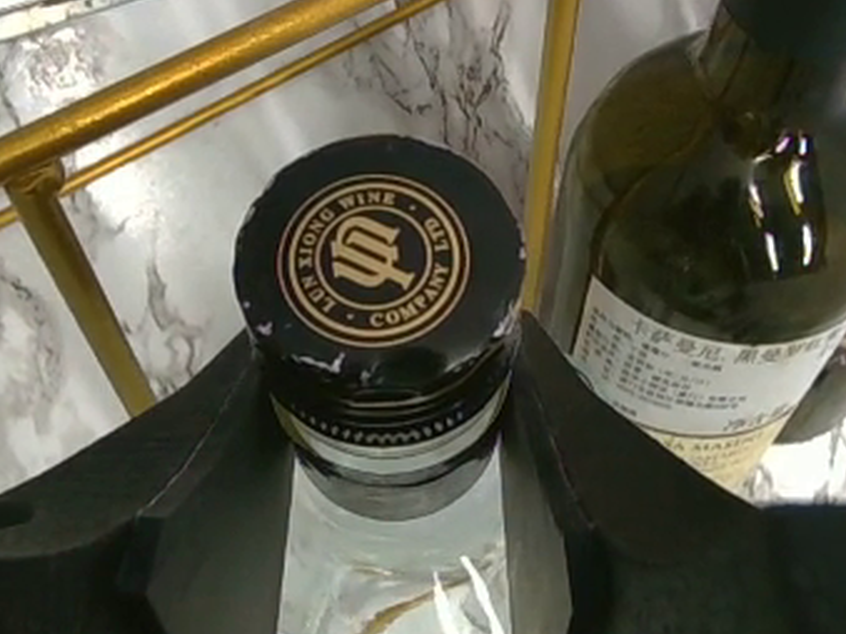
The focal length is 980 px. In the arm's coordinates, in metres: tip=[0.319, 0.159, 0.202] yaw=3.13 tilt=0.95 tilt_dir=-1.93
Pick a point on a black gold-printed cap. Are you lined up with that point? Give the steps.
Black gold-printed cap: at (380, 248)
Where the gripper would land, going straight down: (169, 267)
Error right in the picture: about -0.019 m, after correcting for the viewing angle (in raw pixels, the point is right of the landing spot)
Error up in the picture: about 0.014 m
Picture right, in the arm's axes = (cos(yaw), sin(yaw)) = (cos(3.13), sin(3.13)) = (-1.000, 0.012)
Picture up, in the arm's axes = (-sin(yaw), cos(yaw)) = (-0.012, -1.000)
Move = error right * picture right + error up * picture up = -0.019 * (-1.000, 0.012) + 0.014 * (-0.012, -1.000) = (0.019, -0.014) m
Target = tip + move = (0.319, 0.159) + (0.019, -0.014) = (0.338, 0.145) m
Distance to move = sqrt(0.019^2 + (-0.014)^2) = 0.024 m
Lined up (within 0.02 m)? 0.024 >= 0.02, so no
